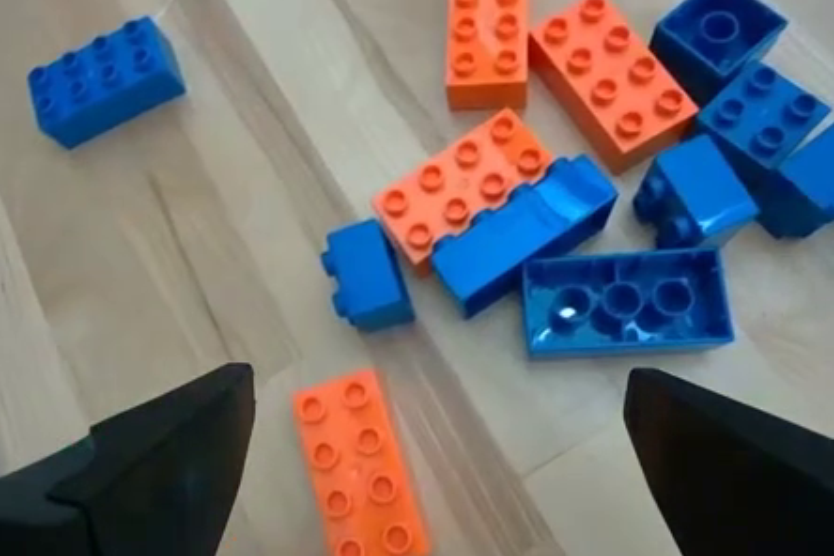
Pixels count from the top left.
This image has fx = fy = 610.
1. Suppose someone rolled the orange block near (632,108) directly at the blue block near (113,77). Would it head toward the right or left of the photo?
Left
2. Would pulling the blue block near (113,77) to the right bring it closer to the centre of the photo?
Yes
